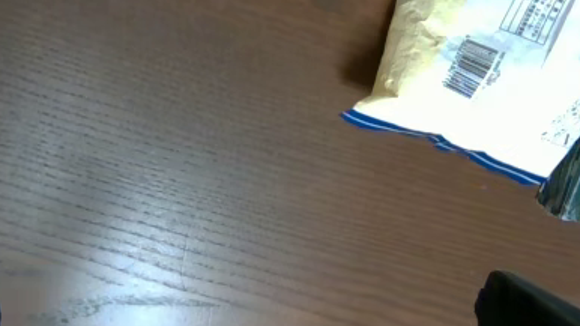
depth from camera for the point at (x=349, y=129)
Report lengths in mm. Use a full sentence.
The depth of the point at (x=349, y=129) is 273 mm.

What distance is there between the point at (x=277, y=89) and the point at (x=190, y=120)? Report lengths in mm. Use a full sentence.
The 3D distance between the point at (x=277, y=89) and the point at (x=190, y=120) comes to 49 mm.

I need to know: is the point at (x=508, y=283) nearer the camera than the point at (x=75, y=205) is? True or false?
True

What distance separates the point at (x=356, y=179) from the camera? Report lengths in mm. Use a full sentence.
Judging by eye, the point at (x=356, y=179) is 286 mm from the camera.

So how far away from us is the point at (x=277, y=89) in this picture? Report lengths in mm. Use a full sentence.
From the viewpoint of this photo, the point at (x=277, y=89) is 256 mm away.

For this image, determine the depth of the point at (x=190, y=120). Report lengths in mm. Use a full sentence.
The estimated depth of the point at (x=190, y=120) from the camera is 252 mm.

